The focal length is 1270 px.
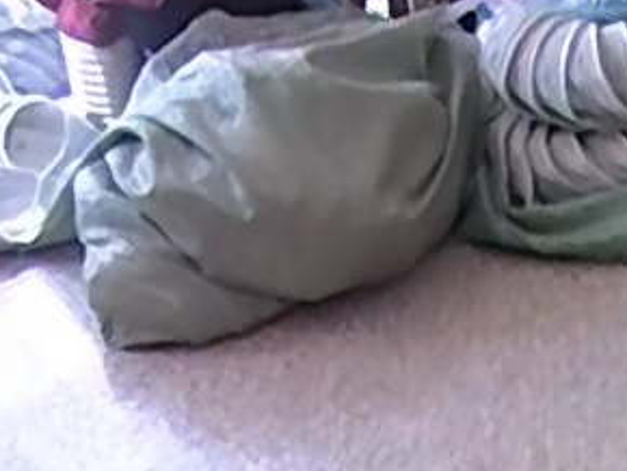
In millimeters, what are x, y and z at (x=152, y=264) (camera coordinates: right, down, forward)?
(-218, 40, 1717)

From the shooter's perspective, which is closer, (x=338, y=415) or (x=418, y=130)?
(x=338, y=415)

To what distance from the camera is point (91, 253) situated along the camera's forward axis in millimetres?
1768

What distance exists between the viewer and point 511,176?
1.909 metres

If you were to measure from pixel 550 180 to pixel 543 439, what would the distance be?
0.530 metres

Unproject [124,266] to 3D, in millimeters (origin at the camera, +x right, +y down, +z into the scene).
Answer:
(-261, 44, 1752)

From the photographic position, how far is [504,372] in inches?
62.93

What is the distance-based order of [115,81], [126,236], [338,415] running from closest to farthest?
[338,415] < [126,236] < [115,81]

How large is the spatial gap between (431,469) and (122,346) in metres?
0.510

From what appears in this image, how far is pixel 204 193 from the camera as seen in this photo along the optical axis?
1716mm

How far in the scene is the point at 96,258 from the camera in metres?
1.765

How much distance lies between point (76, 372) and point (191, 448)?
252mm

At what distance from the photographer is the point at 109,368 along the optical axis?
1694 mm

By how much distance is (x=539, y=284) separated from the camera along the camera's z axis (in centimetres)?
181.7

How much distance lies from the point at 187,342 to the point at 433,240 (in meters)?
0.399

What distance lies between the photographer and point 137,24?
2.170 meters

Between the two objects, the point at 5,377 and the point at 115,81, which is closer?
the point at 5,377

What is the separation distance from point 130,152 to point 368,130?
33.9cm

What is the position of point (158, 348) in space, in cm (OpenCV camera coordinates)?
(-20.9, 15.4, 171.3)

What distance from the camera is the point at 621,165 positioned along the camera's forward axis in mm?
1861

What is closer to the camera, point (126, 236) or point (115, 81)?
point (126, 236)

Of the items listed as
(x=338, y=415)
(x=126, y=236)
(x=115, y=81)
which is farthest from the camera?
(x=115, y=81)

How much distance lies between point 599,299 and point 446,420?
358 mm
